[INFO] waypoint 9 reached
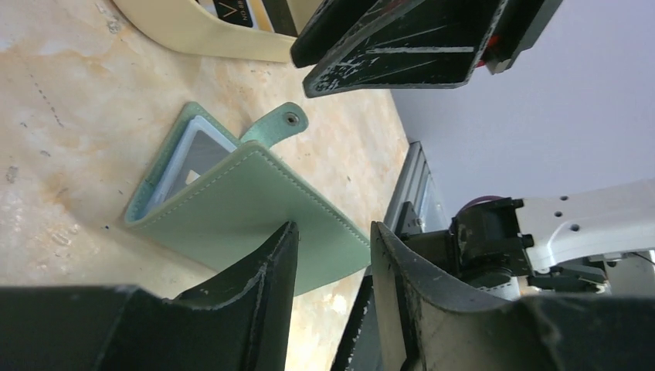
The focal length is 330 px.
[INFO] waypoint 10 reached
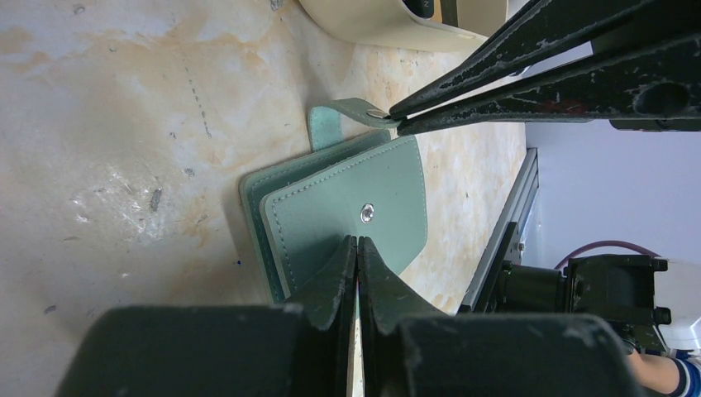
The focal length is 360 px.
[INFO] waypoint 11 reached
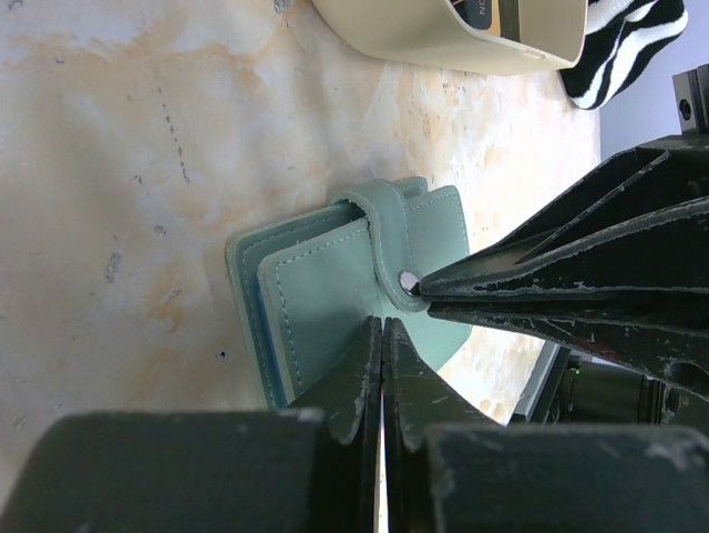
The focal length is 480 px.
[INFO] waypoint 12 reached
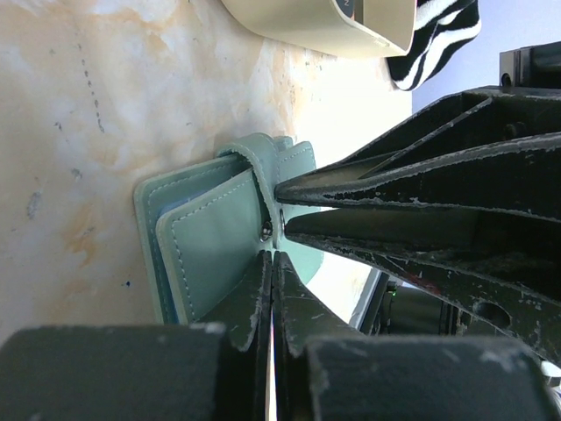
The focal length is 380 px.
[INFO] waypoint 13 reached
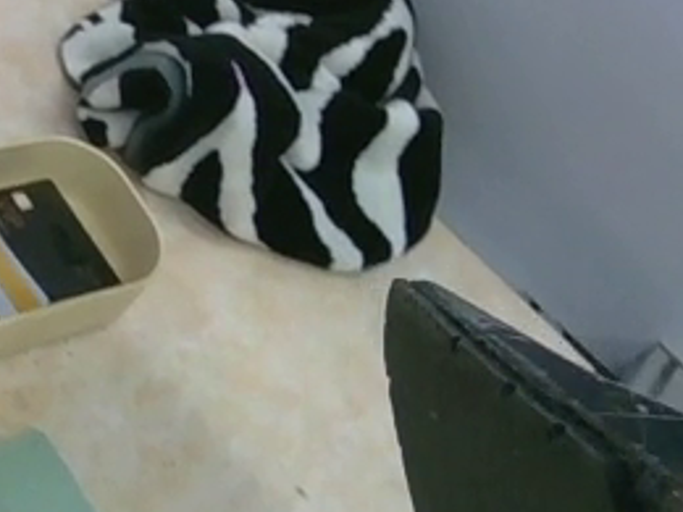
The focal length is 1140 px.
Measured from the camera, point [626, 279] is 89 centimetres away.
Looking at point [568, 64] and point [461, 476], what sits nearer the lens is point [461, 476].
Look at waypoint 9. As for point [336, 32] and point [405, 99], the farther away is point [405, 99].
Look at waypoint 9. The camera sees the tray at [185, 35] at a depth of 17 centimetres.
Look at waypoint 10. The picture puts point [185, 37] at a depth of 11 centimetres.
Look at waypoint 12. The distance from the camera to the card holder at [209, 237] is 12 centimetres.
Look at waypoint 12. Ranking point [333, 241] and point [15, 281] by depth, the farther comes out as point [333, 241].
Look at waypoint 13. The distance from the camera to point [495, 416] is 12 centimetres.
